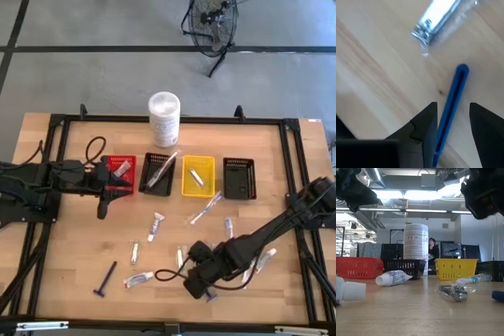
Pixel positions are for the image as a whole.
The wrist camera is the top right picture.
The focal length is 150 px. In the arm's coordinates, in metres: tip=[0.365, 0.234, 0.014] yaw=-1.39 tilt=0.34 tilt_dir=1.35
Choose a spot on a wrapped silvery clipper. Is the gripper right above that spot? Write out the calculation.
Wrapped silvery clipper: at (434, 21)
Spot straight below the gripper: (460, 100)
Error right in the image ≈ -0.020 m
Error up in the image ≈ 0.063 m
Image right, in the arm's axes = (cos(yaw), sin(yaw)) = (cos(-1.39), sin(-1.39)) = (0.180, -0.984)
Image up, in the arm's axes = (-sin(yaw), cos(yaw)) = (0.984, 0.180)
Move = error right * image right + error up * image up = -0.020 * (0.180, -0.984) + 0.063 * (0.984, 0.180) = (0.058, 0.031) m
Goal = tip + move = (0.365, 0.234) + (0.058, 0.031) = (0.423, 0.265) m
Distance to move = sqrt(0.058^2 + 0.031^2) = 0.066 m
Lined up (within 0.02 m)? 0.066 >= 0.02, so no
